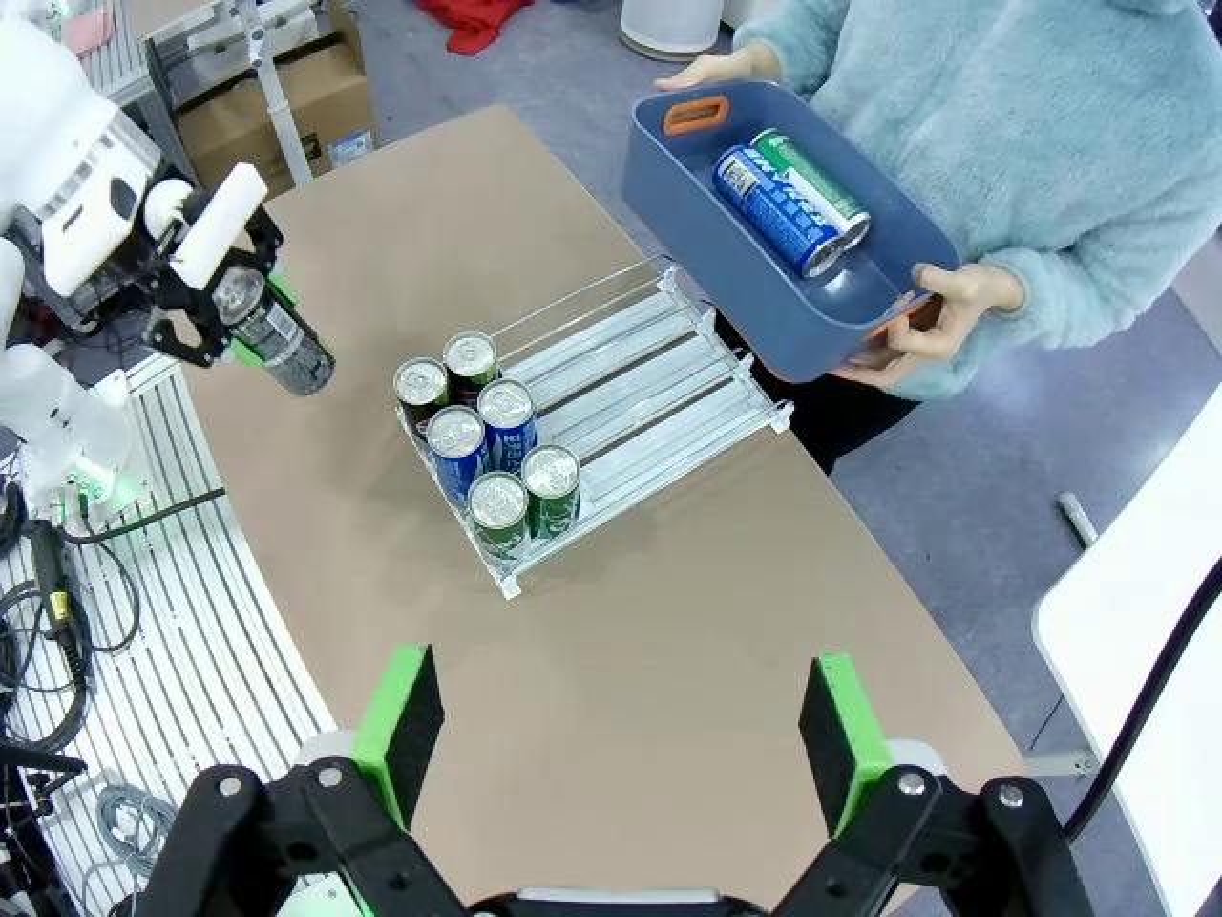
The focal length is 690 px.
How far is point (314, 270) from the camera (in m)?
0.82
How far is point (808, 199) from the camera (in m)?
0.56
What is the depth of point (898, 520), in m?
1.76
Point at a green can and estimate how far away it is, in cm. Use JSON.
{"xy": [816, 186], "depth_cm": 57.0}
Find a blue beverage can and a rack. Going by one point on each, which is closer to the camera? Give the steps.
Blue beverage can: at (455, 428), depth ~ 59.8 cm
Rack: at (634, 383), depth ~ 78.8 cm
Comparison: 59.8 < 78.8
Answer: blue beverage can
